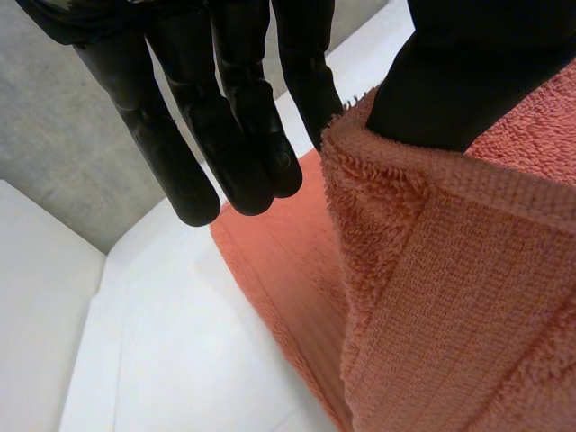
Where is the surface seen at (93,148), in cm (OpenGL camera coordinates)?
(-33.2, 11.9, -59.5)

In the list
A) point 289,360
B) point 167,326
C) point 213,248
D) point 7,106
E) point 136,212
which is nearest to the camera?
point 289,360

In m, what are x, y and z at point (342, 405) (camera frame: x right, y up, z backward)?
(0.026, -0.092, -0.173)

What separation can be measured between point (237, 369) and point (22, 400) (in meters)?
0.232

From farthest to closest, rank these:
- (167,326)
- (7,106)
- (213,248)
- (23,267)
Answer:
(7,106), (23,267), (213,248), (167,326)

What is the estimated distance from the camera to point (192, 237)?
438 mm

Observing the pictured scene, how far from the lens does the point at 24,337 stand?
0.369 meters

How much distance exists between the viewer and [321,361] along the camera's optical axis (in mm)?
193

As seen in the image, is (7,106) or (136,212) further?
(136,212)

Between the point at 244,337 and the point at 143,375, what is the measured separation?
0.111 metres

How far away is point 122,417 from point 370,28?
0.662 m

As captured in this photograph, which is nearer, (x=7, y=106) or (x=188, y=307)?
(x=188, y=307)

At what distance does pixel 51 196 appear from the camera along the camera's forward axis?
1.970 ft

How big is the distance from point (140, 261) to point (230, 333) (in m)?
0.284

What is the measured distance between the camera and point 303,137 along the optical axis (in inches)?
17.63

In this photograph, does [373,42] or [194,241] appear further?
[373,42]

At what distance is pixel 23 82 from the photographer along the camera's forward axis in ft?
1.741

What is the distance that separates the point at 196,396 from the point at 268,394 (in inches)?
2.55

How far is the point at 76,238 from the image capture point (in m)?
0.604

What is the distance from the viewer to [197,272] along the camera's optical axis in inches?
14.29

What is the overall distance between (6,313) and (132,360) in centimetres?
17.0

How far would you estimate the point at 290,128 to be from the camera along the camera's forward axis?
50.4cm

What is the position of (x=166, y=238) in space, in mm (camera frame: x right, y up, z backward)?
(-173, -27, -496)
